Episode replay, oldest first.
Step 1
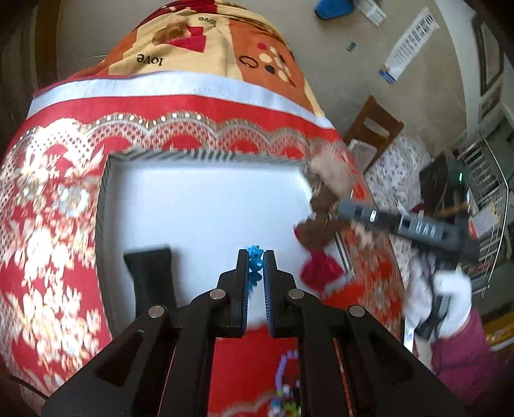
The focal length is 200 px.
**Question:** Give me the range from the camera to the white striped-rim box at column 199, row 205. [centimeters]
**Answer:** Somewhere near 26 cm.

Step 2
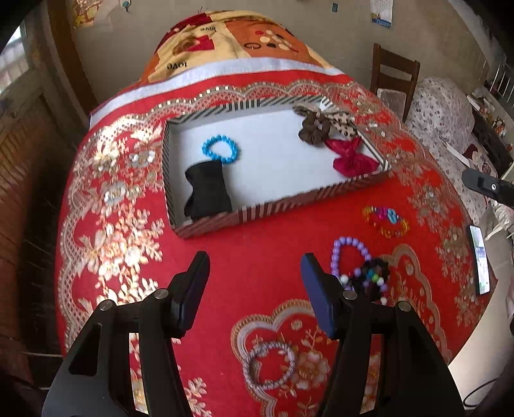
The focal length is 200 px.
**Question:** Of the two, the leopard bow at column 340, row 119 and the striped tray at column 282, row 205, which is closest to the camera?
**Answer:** The closer one is the striped tray.

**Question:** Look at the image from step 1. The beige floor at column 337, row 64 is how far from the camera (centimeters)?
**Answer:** 60 cm.

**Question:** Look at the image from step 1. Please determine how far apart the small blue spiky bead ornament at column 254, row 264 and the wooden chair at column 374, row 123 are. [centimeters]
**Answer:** Around 107 cm, point to point.

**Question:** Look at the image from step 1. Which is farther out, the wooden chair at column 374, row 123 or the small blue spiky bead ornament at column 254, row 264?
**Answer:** The wooden chair is the more distant one.

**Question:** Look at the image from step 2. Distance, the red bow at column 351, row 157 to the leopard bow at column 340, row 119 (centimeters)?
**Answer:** About 8 cm.

